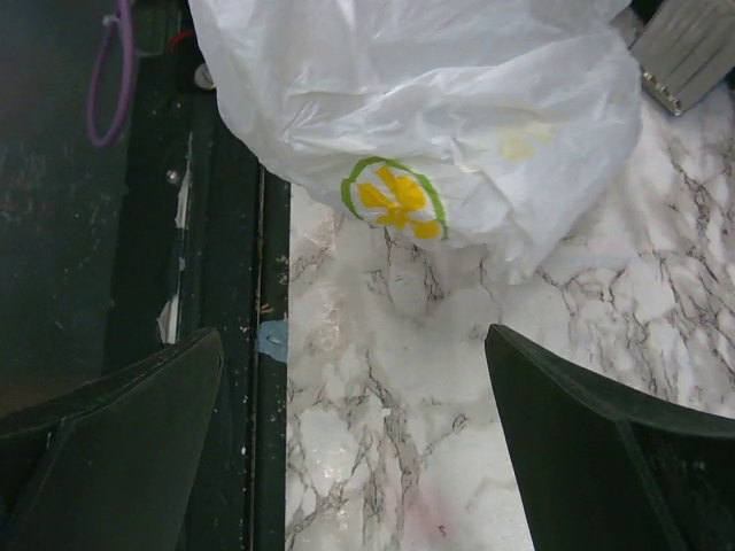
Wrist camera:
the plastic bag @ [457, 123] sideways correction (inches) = right: 1.7
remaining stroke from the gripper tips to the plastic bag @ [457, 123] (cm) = 8.7
